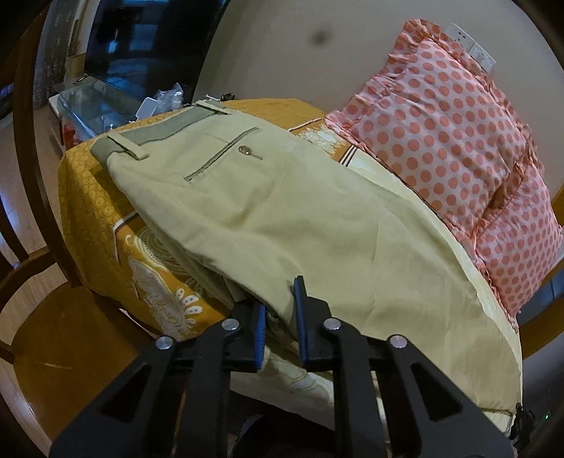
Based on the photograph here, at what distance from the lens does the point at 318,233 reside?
16.4cm

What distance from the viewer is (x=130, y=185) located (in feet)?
0.362

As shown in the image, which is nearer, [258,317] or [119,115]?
[258,317]

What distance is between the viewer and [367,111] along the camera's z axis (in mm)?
434

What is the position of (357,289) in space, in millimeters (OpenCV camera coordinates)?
(56, 43, 149)

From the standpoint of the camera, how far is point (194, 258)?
0.104m

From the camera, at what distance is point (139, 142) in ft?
0.461

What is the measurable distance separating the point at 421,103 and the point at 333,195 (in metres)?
0.409

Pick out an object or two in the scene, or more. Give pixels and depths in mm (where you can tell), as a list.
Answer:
- pink polka-dot pillow [458, 148]: 354 mm
- wooden chair [53, 299]
- orange patterned cover [95, 211]: 113 mm

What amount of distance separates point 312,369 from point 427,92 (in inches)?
22.29

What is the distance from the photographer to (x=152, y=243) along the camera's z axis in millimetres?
120

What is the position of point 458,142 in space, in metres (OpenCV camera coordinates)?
(0.414, -0.207, 0.350)

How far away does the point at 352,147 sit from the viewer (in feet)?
1.357

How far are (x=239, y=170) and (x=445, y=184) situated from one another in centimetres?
47.7

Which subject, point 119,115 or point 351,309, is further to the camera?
point 119,115

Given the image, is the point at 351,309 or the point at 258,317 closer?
the point at 258,317

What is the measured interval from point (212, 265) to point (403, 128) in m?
0.487

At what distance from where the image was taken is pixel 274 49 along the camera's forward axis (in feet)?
1.671
